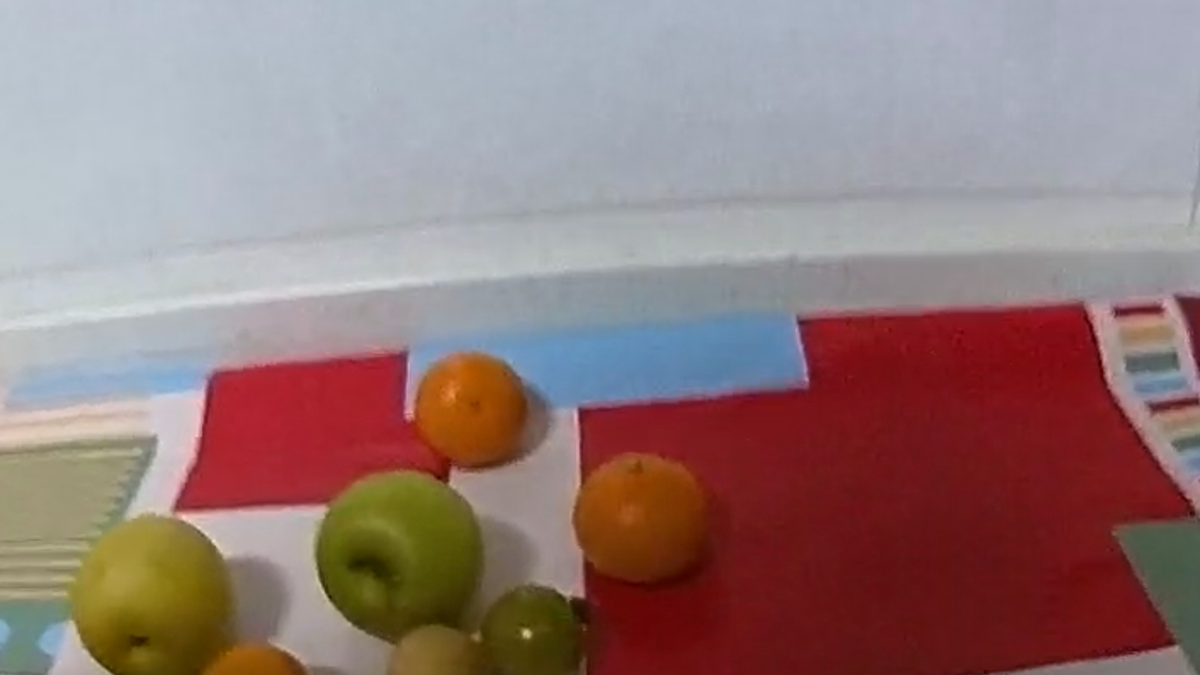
(1) Ignore everything else; how wide is the green apple @ (395,544)? (Unit: inches) Use a full sentence.
Solution: The true width of the green apple @ (395,544) is 1.9 in.
(2) Checking: how far is the green apple @ (395,544) from my camera right now? (Unit: inches) Use a full sentence.
Solution: The green apple @ (395,544) appears at a camera distance of 11.1 in.
